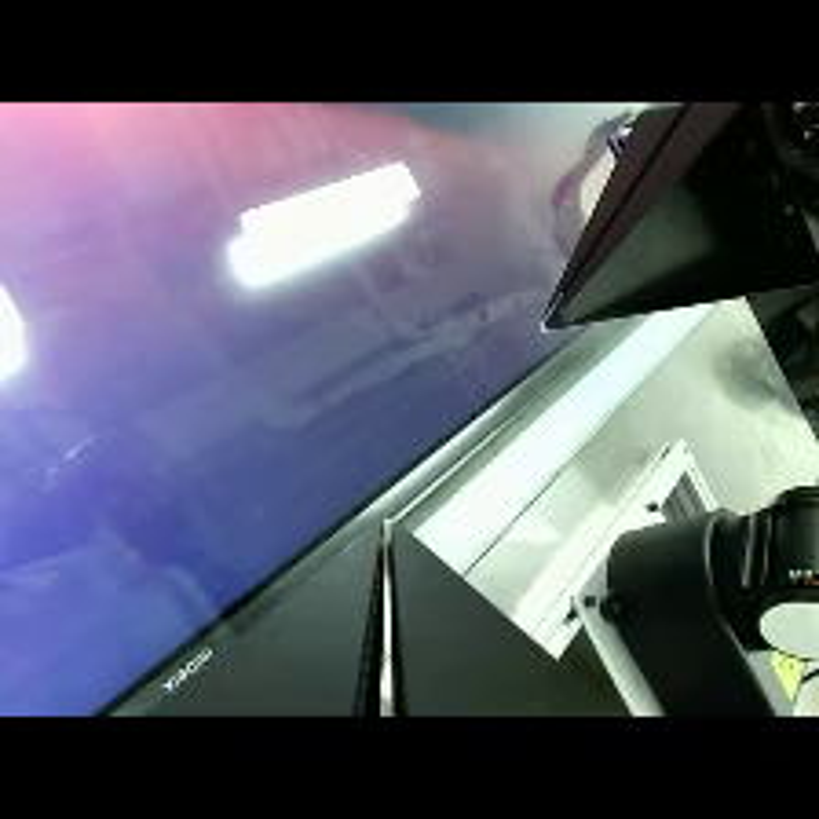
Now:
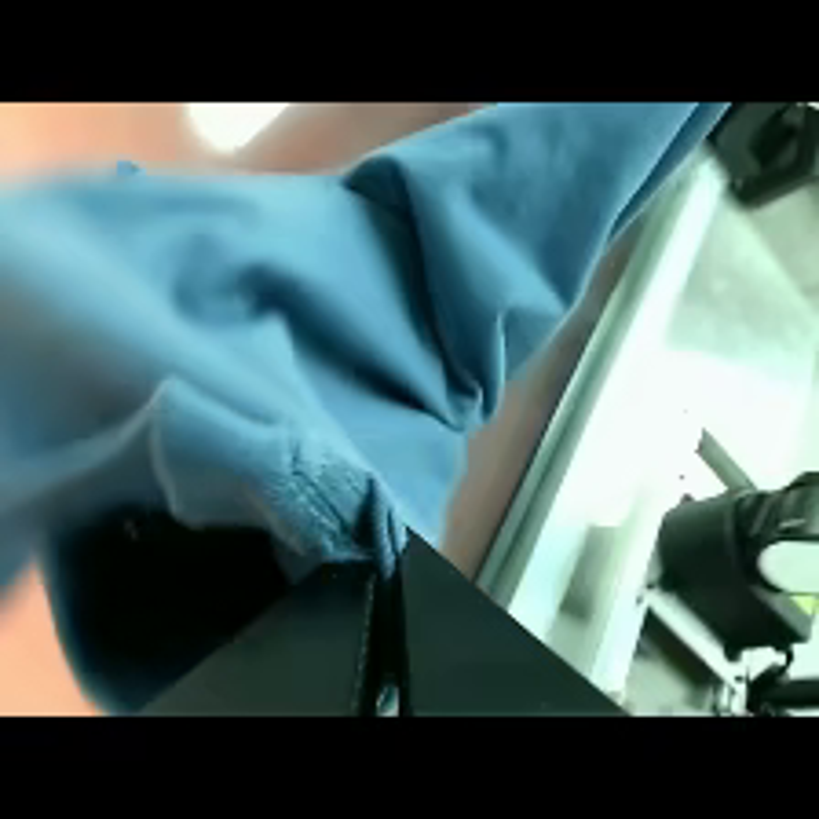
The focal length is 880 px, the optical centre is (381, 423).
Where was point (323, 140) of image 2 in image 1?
out of view
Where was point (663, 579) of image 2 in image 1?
[607, 603]
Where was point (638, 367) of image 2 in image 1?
[626, 379]
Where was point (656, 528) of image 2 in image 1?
[608, 547]
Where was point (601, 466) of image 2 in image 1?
[560, 454]
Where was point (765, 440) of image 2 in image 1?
hidden
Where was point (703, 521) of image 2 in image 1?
[675, 533]
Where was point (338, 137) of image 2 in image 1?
out of view
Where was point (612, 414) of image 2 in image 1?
[586, 409]
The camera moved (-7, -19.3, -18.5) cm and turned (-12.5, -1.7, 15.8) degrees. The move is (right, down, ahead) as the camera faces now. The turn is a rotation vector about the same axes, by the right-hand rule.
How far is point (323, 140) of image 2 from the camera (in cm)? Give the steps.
Match in image 1: out of view, so can't triangulate
Estimated depth ≈ 72.5 cm
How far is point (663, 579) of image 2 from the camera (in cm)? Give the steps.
Match in image 1: (607, 603)
Lens distortion: small
Corrected for the turn = (607, 603) rotated by (12.5, 1.7, -15.8) degrees = (646, 340)
Parallax in y = 340 − 579 = -239 px
Pixels from centre = 340 − 423 = -83 px
Depth = (focal length × move down − pixels from centre × move ahead) / parallax = (880 × (-19.3) − (-83) × (-18.5)) / (-239) = (-16984 − 1535.5) / (-239) = -18519.5 / (-239) = 77.5 cm
